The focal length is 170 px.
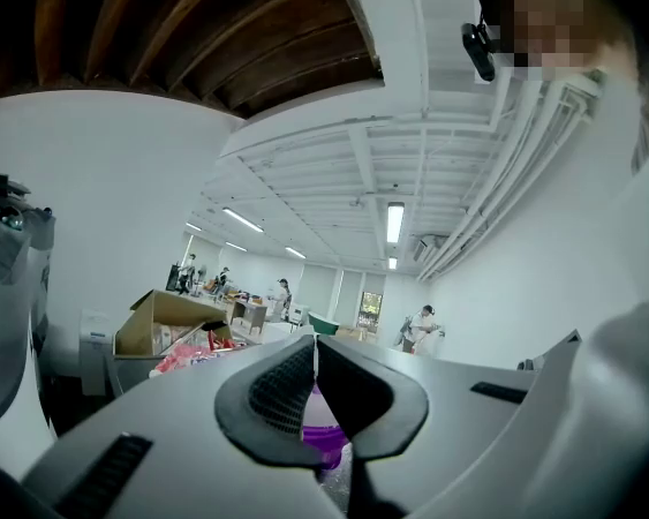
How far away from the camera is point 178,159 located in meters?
0.895

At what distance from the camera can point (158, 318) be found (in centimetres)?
66.2

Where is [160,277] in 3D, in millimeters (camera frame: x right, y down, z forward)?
(-1209, 150, 988)

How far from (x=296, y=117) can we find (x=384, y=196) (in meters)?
1.304

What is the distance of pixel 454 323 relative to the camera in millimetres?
2572

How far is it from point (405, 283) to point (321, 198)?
3.135m

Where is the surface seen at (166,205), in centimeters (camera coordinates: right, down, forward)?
(-110.8, -36.9, 92.0)

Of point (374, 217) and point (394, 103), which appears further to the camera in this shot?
point (374, 217)

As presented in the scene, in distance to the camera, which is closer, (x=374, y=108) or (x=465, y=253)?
(x=374, y=108)

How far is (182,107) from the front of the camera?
29.65 inches

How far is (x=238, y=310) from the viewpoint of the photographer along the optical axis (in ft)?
13.155

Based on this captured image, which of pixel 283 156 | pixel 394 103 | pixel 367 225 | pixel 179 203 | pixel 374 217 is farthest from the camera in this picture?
pixel 367 225

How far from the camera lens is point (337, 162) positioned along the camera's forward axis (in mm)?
1852

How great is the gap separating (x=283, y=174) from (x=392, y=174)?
1458mm

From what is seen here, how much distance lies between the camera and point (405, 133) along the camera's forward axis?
130.1cm

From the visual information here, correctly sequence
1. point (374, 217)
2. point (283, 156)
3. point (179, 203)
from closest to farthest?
point (179, 203), point (283, 156), point (374, 217)

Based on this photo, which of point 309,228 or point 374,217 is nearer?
point 374,217

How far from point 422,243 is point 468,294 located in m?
1.188

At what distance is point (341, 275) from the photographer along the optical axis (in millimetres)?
4808

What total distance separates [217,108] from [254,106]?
36.6 centimetres

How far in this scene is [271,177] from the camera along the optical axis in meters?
2.343

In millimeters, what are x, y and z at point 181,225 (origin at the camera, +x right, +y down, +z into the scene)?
(-1095, -253, 1079)

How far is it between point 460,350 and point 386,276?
102.98 inches
